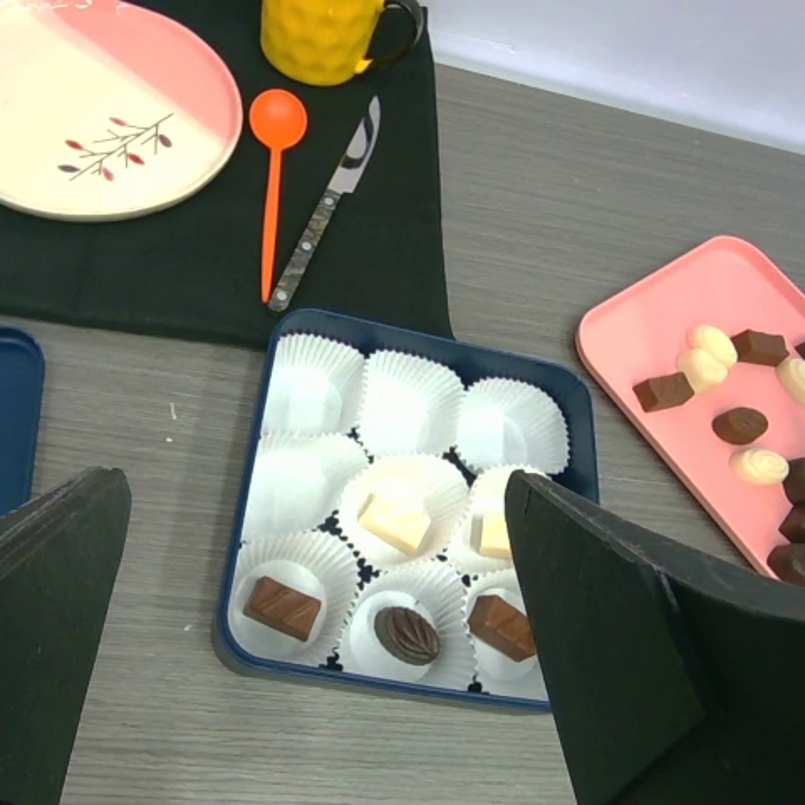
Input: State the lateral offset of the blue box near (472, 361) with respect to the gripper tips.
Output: right: 0.09m
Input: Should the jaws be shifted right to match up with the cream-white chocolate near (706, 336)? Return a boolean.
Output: true
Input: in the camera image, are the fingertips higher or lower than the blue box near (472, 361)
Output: lower
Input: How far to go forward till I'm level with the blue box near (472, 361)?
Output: ~0.18m
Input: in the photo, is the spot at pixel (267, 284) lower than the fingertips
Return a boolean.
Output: false
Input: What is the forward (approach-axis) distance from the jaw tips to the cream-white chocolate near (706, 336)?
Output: ~0.25m
